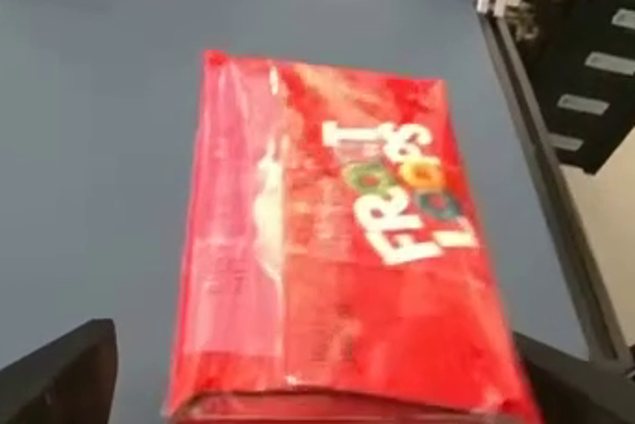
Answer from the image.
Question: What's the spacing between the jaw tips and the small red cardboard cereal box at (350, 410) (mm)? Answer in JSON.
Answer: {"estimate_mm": 48}

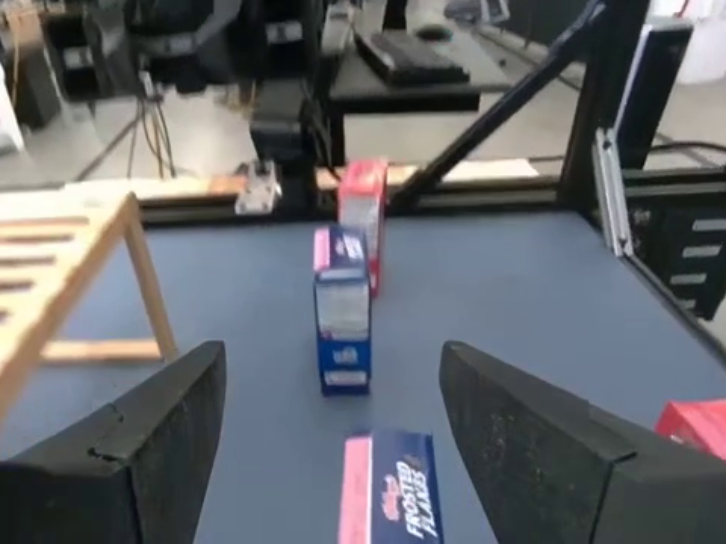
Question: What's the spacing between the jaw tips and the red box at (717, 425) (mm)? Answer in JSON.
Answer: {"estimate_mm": 220}

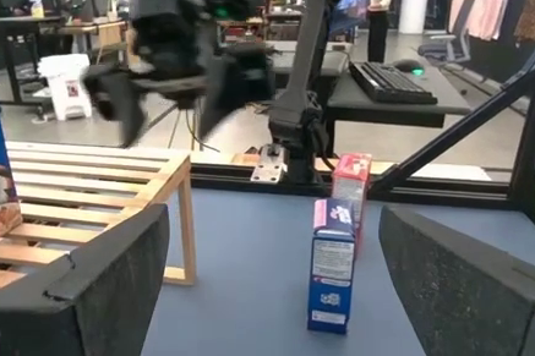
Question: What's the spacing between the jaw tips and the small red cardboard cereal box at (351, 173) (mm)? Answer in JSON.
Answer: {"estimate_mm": 406}

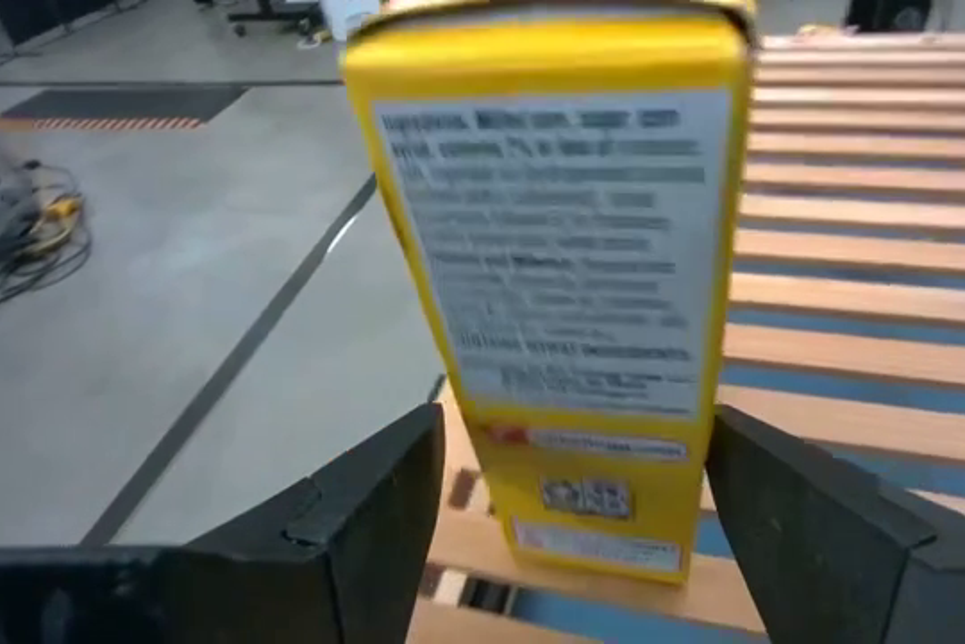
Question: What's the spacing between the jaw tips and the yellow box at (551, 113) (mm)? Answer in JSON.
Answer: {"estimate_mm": 64}

